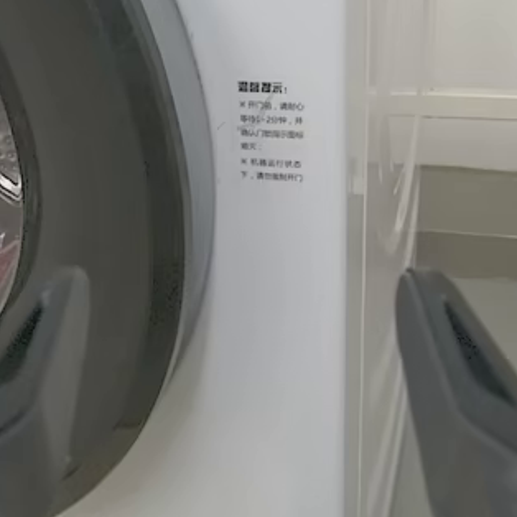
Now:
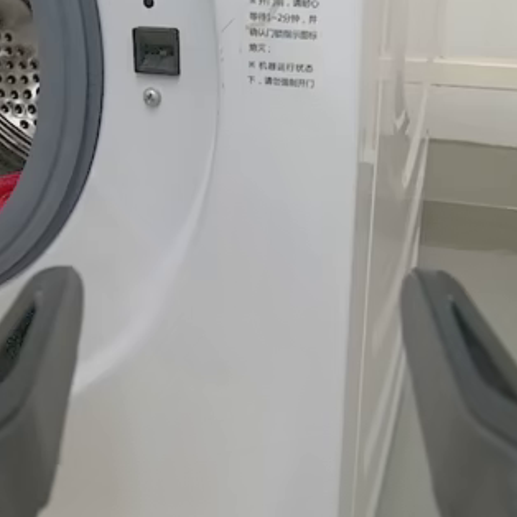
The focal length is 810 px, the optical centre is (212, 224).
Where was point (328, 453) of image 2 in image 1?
[331, 513]
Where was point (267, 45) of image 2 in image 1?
[257, 144]
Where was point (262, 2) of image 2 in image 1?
[251, 106]
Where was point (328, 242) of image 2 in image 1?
[322, 319]
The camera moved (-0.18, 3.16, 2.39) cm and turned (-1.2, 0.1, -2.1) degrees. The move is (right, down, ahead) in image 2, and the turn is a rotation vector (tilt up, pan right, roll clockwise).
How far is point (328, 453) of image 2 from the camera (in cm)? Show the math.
Match in image 1: (331, 513)
Lens distortion: small
Without the rotation = (331, 513) rotated by (1.2, -0.1, 2.1) degrees = (318, 498)
Shift in y = 498 - 453 = 45 px
Pixels from centre = 498 - 224 = 274 px
Depth = (focal length × move down - pixels from centre × move ahead) / shift = (810 × 3.16 - 274 × 2.39) / 45 = (2559.6 - 654.86) / 45 = 1904.74 / 45 = 42.3 cm
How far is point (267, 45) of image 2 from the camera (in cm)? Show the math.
Match in image 1: (257, 144)
Lens distortion: small
Without the rotation = (257, 144) rotated by (1.2, -0.1, 2.1) degrees = (259, 129)
Shift in y = 129 - 45 = 84 px
Pixels from centre = 129 - 224 = -95 px
Depth = (focal length × move down - pixels from centre × move ahead) / shift = (810 × 3.16 - (-95) × 2.39) / 84 = (2559.6 - (-227.05)) / 84 = 2786.65 / 84 = 33.2 cm
